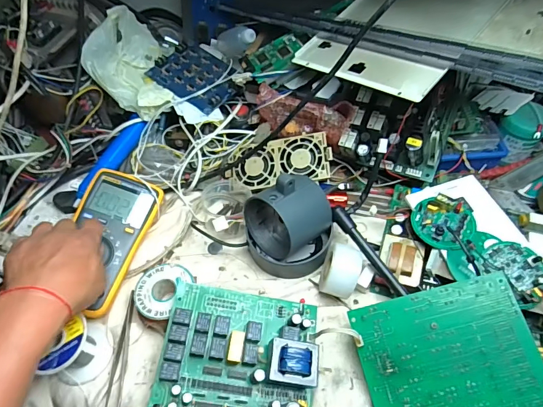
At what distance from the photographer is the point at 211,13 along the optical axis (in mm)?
648

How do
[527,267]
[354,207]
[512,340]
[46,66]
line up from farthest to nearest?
[46,66], [354,207], [527,267], [512,340]

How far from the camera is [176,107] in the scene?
1.890 feet

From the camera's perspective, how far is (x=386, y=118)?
0.519m

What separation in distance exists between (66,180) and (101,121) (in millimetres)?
123

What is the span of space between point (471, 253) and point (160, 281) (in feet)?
1.157

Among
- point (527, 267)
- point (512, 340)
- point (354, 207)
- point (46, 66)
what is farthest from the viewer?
point (46, 66)

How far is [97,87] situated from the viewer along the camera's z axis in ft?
1.980

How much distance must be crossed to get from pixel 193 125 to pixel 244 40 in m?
0.152

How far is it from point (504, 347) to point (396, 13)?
0.423m

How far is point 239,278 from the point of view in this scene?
0.493 meters

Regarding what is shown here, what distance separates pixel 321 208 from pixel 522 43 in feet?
0.900

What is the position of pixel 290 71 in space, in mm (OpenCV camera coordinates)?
(25, -178, 531)

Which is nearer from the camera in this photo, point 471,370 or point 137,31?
point 471,370

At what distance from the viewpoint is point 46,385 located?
42.0 centimetres

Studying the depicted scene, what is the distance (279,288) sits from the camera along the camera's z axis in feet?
1.561

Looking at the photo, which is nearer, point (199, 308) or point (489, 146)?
point (199, 308)

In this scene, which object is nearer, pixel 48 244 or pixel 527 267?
pixel 48 244

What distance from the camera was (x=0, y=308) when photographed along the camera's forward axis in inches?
12.71

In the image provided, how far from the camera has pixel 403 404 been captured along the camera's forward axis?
382 mm

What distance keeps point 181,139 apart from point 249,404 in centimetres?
37.6

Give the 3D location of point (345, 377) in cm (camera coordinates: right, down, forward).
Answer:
(7.8, 18.4, 41.8)

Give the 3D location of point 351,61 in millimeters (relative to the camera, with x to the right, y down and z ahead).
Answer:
(95, -169, 469)
